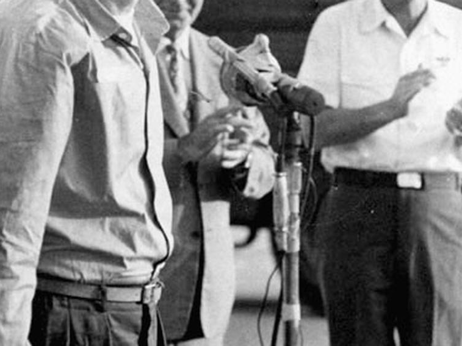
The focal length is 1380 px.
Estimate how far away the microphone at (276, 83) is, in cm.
290.0
